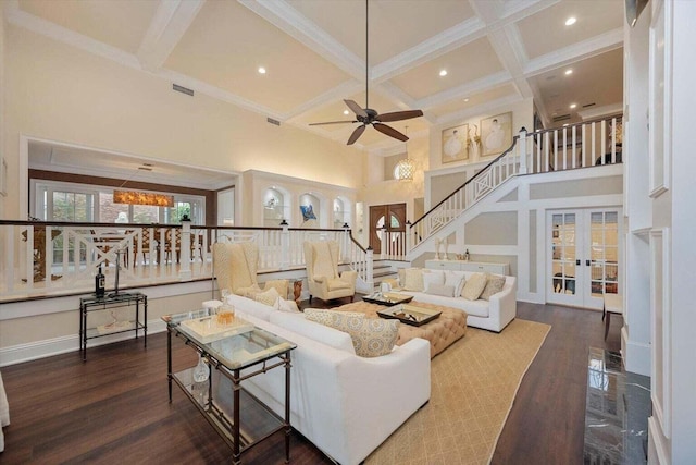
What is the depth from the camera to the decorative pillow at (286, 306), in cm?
274.4
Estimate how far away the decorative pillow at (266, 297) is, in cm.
285.8
